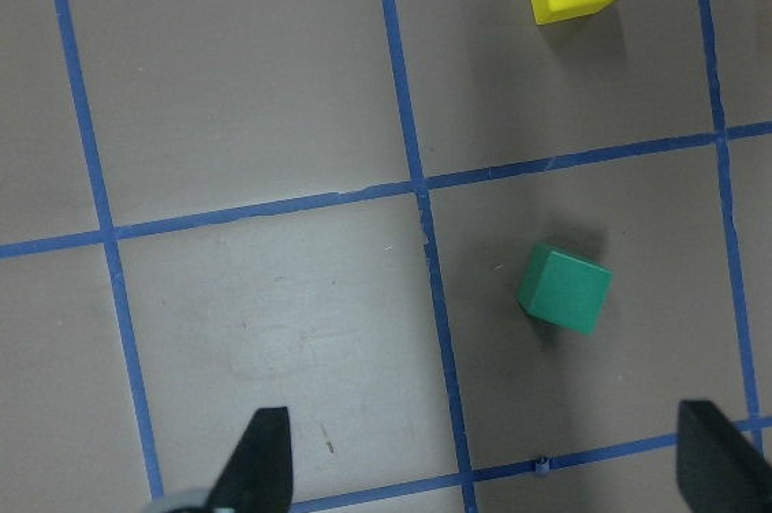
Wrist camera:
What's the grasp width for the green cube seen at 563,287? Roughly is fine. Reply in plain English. Roughly 6 centimetres.
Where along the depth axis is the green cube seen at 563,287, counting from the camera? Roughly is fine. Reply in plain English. Around 45 centimetres.
